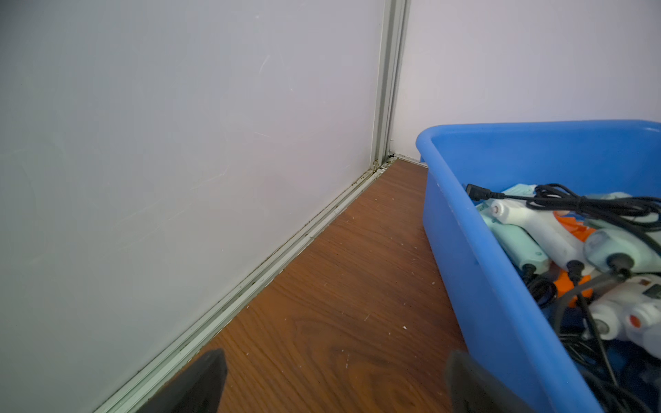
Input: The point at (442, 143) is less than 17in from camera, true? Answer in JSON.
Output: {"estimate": true}
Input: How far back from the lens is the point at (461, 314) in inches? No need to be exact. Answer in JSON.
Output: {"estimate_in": 9}
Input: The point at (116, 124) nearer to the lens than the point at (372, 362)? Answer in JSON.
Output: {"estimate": true}
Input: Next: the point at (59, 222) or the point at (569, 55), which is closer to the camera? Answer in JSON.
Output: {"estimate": "point at (59, 222)"}
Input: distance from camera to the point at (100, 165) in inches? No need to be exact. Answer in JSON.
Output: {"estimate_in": 7}
